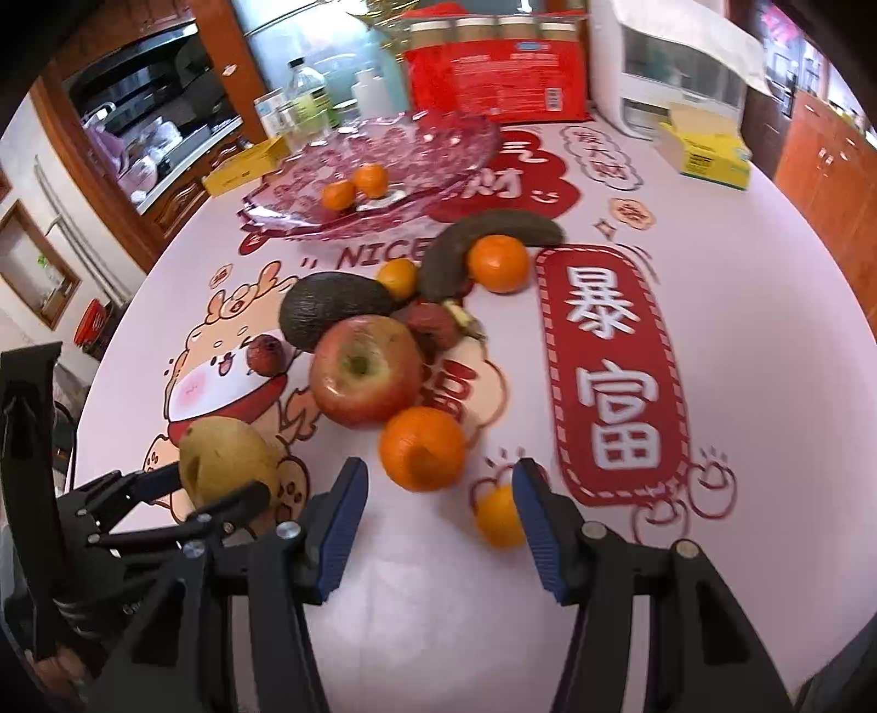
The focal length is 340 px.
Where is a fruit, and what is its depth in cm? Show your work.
Location: (421, 446)
Edges: (379, 449), (465, 449)
Span in the image = 465 - 379 = 86 px
Actual span: about 4.3 cm
Distance = focal length * actual span / span in the image = 340 * 4.3 / 86 = 17.0 cm
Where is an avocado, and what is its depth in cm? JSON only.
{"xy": [318, 300], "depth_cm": 20.2}
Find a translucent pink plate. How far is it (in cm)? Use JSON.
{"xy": [431, 152], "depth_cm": 33.6}
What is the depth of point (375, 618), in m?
0.149
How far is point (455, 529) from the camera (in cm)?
16.8
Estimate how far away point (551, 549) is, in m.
0.075
